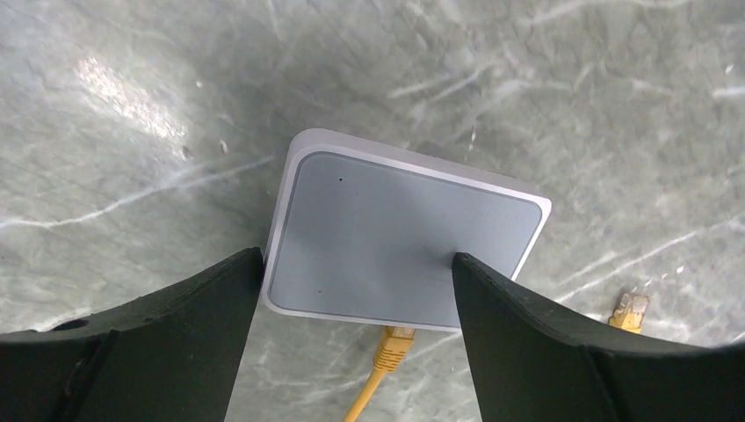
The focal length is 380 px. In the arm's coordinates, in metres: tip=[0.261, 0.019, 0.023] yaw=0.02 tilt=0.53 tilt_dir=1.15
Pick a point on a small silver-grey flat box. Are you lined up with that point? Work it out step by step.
Small silver-grey flat box: at (405, 229)
Spot straight below the gripper: (355, 257)
Gap right in the image ≈ 0.017 m
Gap up in the image ≈ 0.015 m
Image right, in the arm's axes = (cos(yaw), sin(yaw)) = (cos(0.02), sin(0.02)) = (1.000, 0.020)
Image up, in the arm's axes = (-sin(yaw), cos(yaw)) = (-0.020, 1.000)
Move = gap right * image right + gap up * image up = 0.017 * (1.000, 0.020) + 0.015 * (-0.020, 1.000) = (0.017, 0.015) m
Goal = tip + move = (0.261, 0.019) + (0.017, 0.015) = (0.278, 0.034) m
Distance to move = sqrt(0.017^2 + 0.015^2) = 0.023 m
Lined up (within 0.02 m)? 0.023 >= 0.02, so no
